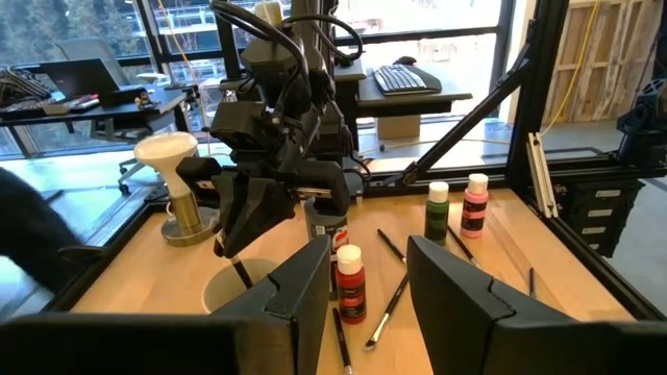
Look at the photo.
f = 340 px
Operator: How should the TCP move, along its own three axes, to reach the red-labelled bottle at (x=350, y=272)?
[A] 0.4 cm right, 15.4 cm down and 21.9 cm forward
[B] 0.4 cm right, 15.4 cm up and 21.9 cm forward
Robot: A
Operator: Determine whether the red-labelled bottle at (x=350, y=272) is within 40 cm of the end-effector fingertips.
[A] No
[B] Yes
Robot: B
